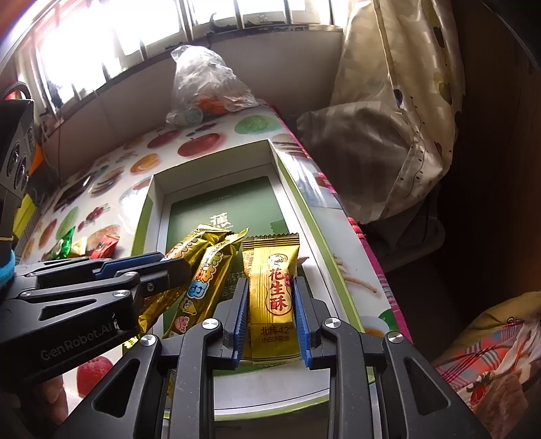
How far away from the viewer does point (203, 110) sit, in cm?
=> Point (203, 110) sits about 40.3 centimeters away.
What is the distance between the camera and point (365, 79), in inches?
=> The camera is 16.8 inches from point (365, 79).
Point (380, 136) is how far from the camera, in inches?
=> I'd say 16.0 inches.
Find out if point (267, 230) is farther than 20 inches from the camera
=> No.
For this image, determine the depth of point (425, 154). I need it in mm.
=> Somewhere near 347 millimeters.
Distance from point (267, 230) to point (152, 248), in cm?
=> About 11.4 centimeters.
